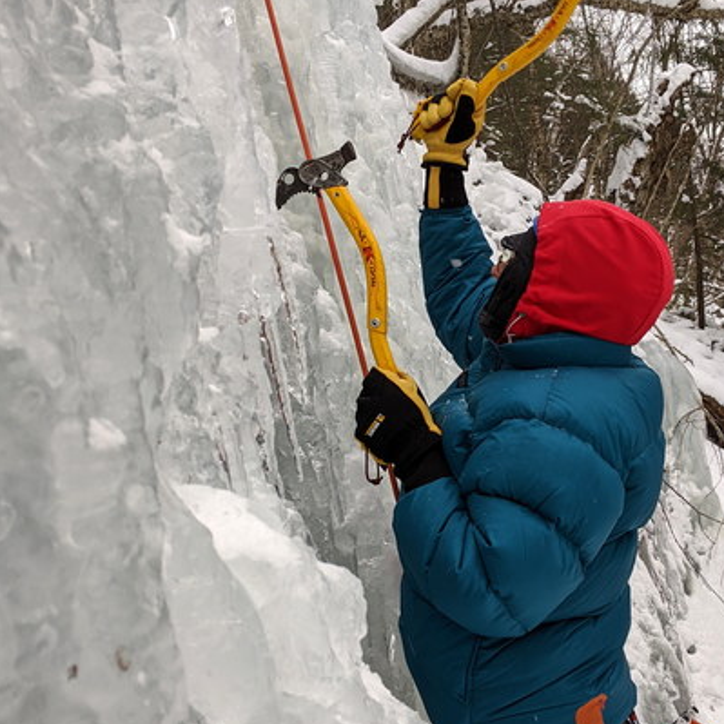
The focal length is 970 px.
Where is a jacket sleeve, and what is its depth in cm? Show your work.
Pixel: (508, 528)
Edge pixels: (423, 597), (599, 454)
Size in the image = √((599 − 423)² + (597 − 454)²) = 227 px
Actual size ≈ 27.2 cm
Depth = focal length × actual size / size in the image = 970 × 27.2 / 227 = 116.2 cm
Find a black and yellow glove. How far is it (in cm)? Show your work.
Pixel: (449, 140)
Edge pixels: (438, 205), (458, 80)
Size in the image = √((458 − 438)² + (205 − 80)²) = 127 px
Actual size ≈ 21.4 cm
Depth = focal length × actual size / size in the image = 970 × 21.4 / 127 = 163.4 cm
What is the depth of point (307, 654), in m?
1.045
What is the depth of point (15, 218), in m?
0.822
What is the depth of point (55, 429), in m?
0.815
